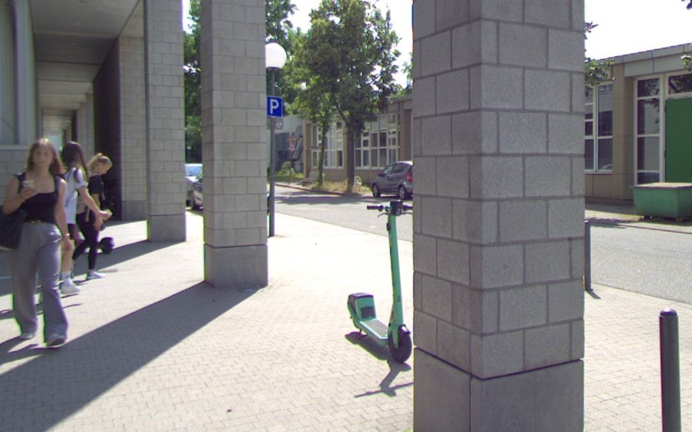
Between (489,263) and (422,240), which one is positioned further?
(489,263)

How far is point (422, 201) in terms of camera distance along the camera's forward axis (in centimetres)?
343

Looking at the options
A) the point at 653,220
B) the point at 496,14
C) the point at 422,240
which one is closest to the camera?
the point at 496,14

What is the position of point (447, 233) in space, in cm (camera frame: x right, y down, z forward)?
(51, 8, 321)

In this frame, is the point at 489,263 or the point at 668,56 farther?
the point at 668,56

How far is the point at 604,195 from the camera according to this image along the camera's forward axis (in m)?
22.3

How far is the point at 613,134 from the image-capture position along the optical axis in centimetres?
2166

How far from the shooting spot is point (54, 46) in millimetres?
19746

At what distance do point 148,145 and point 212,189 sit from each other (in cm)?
541

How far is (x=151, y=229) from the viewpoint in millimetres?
12895

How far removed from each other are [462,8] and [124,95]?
16.2 metres

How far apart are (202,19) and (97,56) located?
14812 millimetres

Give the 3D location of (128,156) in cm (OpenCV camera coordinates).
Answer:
(-570, -155, 1790)

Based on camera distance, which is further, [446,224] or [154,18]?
[154,18]

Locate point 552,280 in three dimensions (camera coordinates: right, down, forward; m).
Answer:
(2.73, 0.82, 8.38)

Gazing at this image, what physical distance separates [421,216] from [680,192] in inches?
584

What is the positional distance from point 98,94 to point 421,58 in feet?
75.5

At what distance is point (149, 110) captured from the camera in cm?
1270

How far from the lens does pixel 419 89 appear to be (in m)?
3.33

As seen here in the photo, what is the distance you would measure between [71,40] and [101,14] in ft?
13.1

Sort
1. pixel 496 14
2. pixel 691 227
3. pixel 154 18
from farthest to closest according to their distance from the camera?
pixel 691 227
pixel 154 18
pixel 496 14

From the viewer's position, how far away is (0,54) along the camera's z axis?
43.0 ft

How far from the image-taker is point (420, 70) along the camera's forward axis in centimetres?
338
